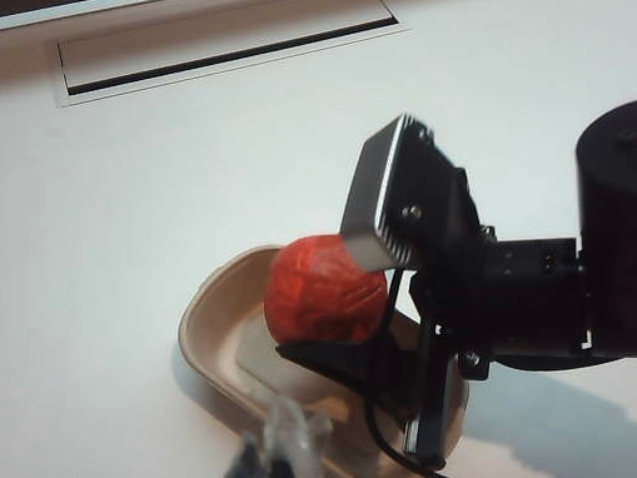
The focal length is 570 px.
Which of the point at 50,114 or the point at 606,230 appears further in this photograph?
the point at 50,114

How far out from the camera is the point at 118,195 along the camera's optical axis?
0.503 metres

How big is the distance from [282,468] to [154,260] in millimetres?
398

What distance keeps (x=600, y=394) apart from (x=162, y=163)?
40.8cm

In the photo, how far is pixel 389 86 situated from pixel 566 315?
394 millimetres

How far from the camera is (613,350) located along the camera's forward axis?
0.256m

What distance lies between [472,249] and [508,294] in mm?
28

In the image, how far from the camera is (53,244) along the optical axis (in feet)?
1.547

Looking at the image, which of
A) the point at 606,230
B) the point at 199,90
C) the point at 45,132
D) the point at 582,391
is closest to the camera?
the point at 606,230

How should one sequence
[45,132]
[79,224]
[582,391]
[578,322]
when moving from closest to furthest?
[578,322] → [582,391] → [79,224] → [45,132]

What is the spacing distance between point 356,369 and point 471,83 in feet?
1.364

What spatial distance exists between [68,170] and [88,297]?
5.56 inches

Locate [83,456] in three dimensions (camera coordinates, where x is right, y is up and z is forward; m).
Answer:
(-0.153, -0.142, 0.372)

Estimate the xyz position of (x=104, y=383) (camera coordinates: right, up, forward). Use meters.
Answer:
(-0.151, -0.102, 0.401)

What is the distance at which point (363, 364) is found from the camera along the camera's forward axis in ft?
0.934

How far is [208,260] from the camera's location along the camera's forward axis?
0.464 meters

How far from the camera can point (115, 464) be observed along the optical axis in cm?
36.9

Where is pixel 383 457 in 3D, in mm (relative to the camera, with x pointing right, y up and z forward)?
(42, -141, 367)

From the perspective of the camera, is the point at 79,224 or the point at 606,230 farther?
the point at 79,224

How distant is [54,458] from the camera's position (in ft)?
1.217

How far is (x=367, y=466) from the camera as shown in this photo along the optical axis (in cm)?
36.5

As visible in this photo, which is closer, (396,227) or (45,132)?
(396,227)

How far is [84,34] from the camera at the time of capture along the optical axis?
25.22 inches
